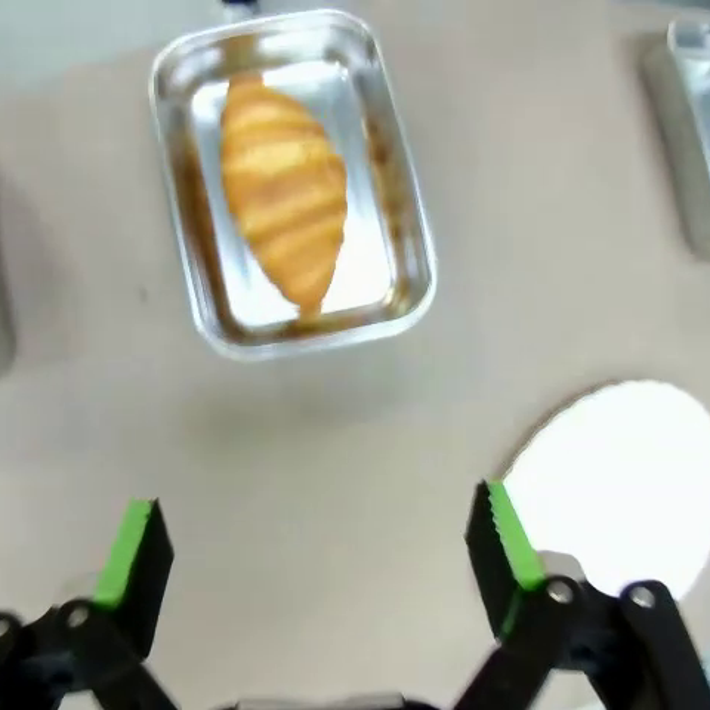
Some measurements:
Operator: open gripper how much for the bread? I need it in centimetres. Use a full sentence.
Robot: The span of the bread from edge to edge is 6.5 cm.
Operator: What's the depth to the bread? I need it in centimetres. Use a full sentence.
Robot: Seen from the camera, the bread lies at a depth of 27.5 cm.
